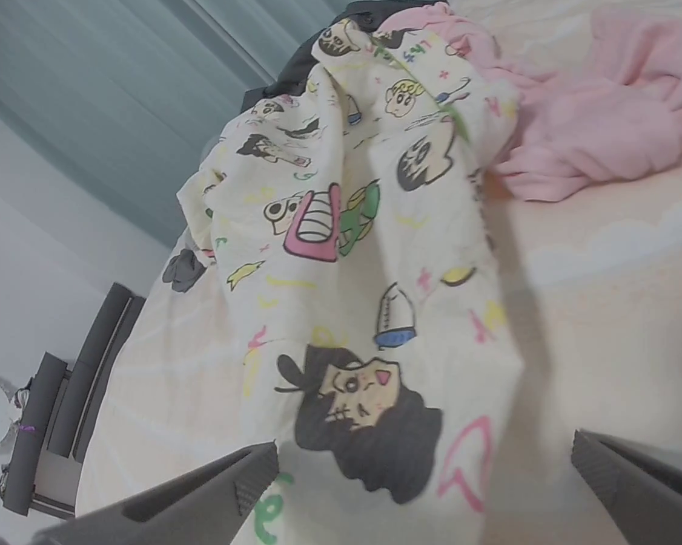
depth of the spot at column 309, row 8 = 1057 mm
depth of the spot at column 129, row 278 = 2172 mm
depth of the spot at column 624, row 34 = 94 mm
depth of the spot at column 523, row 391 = 81 mm
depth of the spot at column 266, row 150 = 247 mm
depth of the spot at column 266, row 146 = 251 mm
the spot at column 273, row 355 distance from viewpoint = 116 mm
